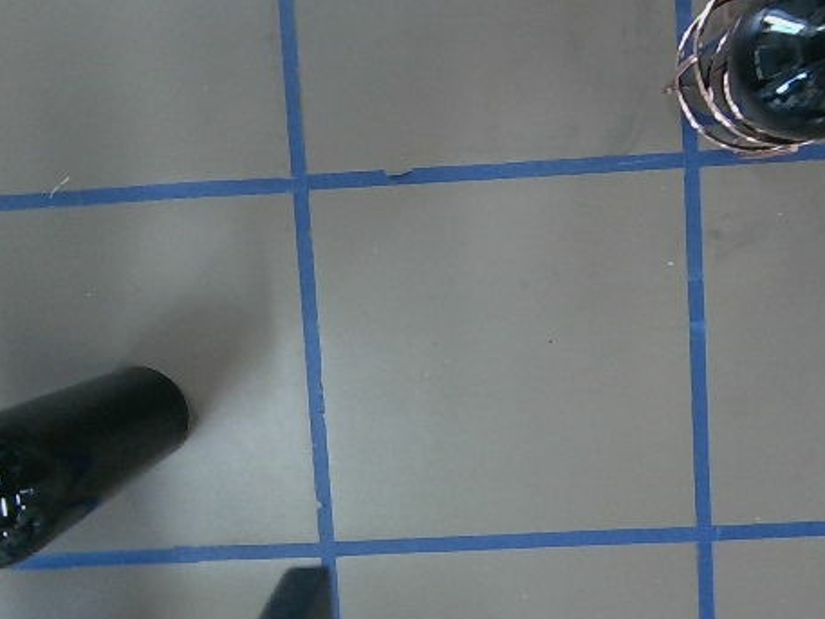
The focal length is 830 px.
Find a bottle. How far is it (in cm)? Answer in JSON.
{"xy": [29, 468], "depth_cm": 38.8}
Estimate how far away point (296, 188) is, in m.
0.53
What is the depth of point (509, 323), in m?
0.53
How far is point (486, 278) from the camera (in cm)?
52.6
